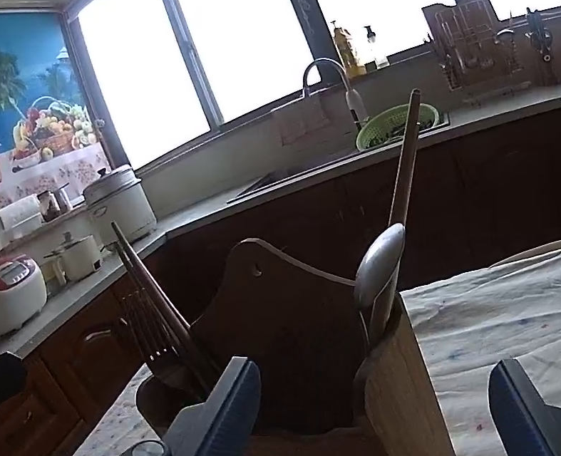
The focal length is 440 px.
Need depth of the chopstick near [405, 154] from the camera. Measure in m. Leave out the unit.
0.17
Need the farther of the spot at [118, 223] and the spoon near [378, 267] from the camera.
spot at [118, 223]
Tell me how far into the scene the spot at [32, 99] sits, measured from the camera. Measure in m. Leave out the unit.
1.98
